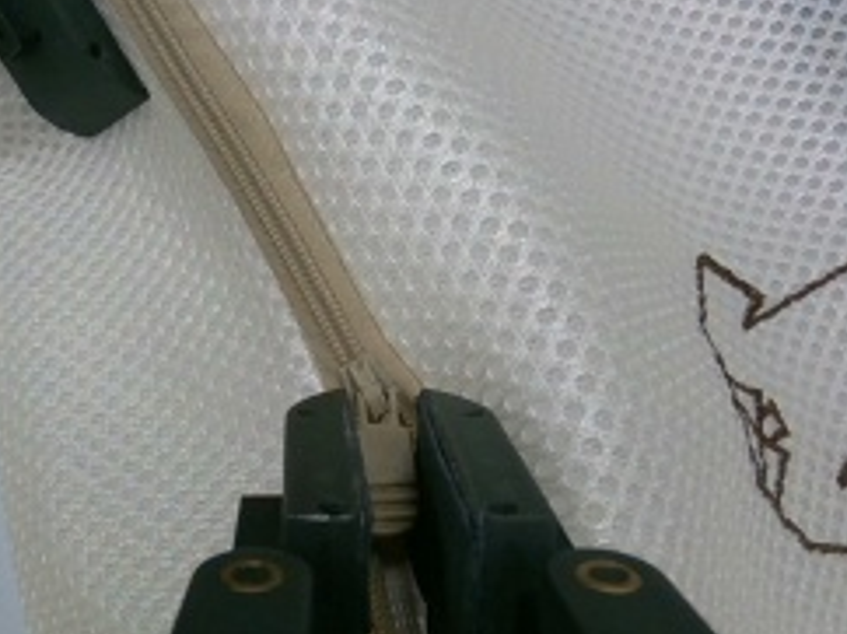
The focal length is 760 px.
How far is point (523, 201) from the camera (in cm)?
10.1
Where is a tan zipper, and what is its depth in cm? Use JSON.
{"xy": [358, 359], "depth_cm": 10.3}
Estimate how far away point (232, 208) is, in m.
0.124
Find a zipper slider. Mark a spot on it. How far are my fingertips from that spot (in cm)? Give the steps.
Where the fingertips would meet: at (376, 464), depth ≈ 11.2 cm
Zipper slider: at (386, 429), depth ≈ 9.8 cm
Ahead = object depth − fingertip depth = 9.8 − 11.2 = -1.4 cm
Right of the fingertips ≈ 0.0 cm
Down from the fingertips ≈ -0.6 cm
Distance = √(ahead² + right² + down²) = √((-1.4)² + 0.0² + (-0.6)²) = 1.5 cm
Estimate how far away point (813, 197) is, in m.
0.156
